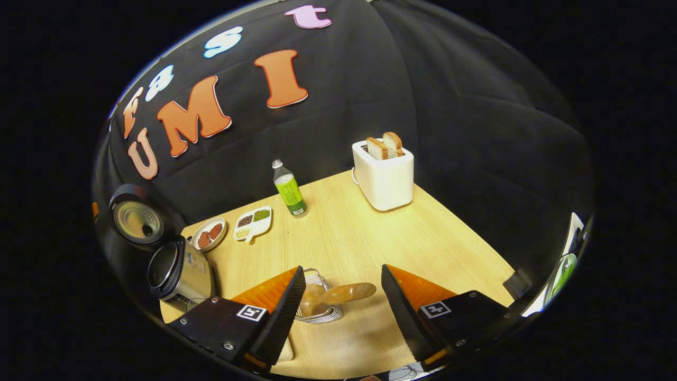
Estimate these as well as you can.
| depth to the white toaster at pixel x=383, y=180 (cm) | 38.6 |
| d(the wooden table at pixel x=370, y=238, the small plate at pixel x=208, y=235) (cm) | 64.2 |
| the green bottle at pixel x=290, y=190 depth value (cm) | 47.5 |
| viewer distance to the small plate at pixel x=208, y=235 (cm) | 53.2 |
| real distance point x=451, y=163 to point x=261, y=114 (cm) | 83.9 |
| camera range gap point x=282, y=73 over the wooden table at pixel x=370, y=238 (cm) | 8.2 |
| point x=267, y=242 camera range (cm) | 45.8 |
